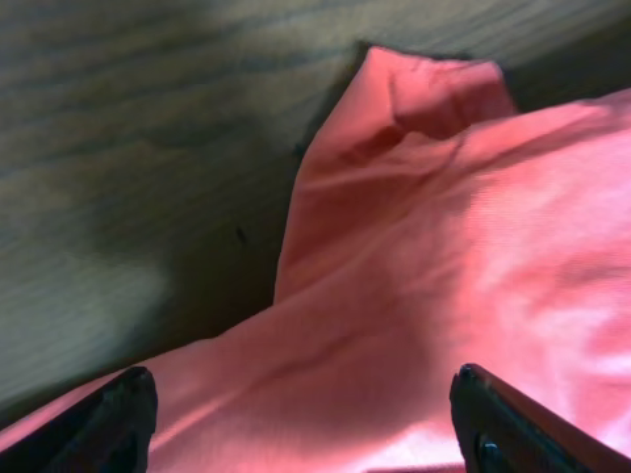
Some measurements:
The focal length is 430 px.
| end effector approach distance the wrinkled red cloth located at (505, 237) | 72 mm. |
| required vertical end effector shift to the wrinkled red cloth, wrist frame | 2 mm up. |
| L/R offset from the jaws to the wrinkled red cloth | 75 mm to the right. |
